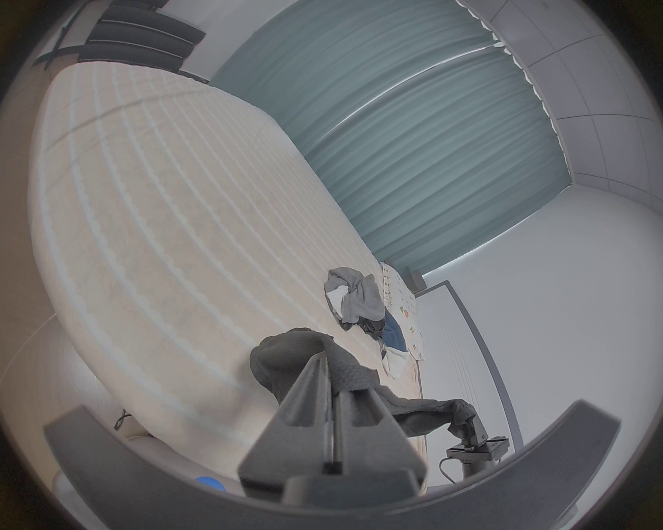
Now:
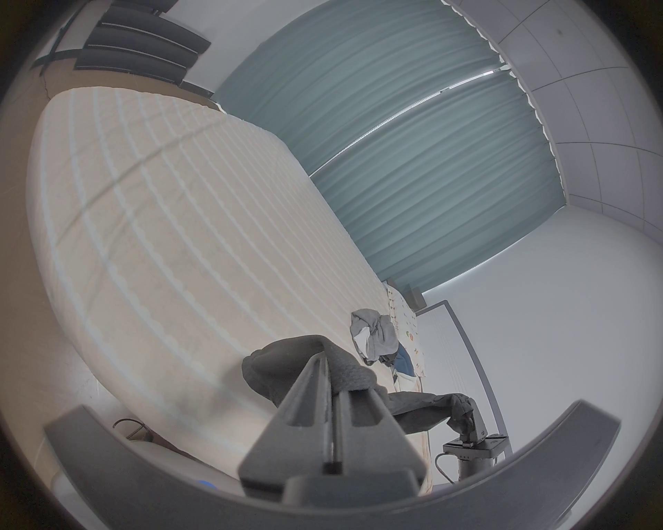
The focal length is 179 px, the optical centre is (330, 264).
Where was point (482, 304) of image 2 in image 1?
[486, 283]
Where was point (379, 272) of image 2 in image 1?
[376, 251]
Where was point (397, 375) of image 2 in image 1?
[386, 350]
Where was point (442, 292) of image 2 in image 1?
[443, 273]
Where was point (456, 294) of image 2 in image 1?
[458, 274]
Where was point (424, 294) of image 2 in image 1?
[424, 276]
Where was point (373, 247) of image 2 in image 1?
[369, 225]
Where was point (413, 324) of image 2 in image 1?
[410, 303]
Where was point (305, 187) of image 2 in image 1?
[290, 155]
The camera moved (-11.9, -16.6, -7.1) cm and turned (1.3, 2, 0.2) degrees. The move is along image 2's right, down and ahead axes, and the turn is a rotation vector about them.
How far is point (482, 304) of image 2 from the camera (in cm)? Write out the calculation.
In image 1: (486, 283)
Lens distortion: too large to triangulate
Estimated depth ≈ 121.6 cm
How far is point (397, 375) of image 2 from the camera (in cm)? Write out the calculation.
In image 1: (386, 350)
Lens distortion: too large to triangulate
Estimated depth ≈ 76.4 cm
